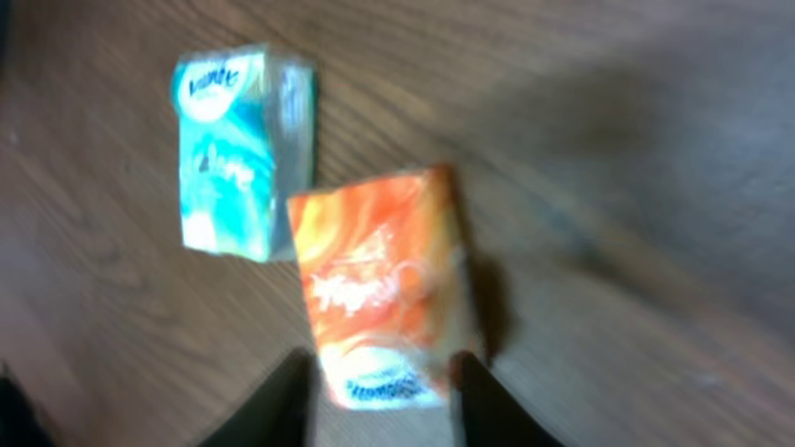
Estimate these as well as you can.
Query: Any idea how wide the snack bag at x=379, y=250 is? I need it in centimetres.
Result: 5.3 cm
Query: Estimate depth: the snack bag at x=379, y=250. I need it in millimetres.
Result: 121 mm
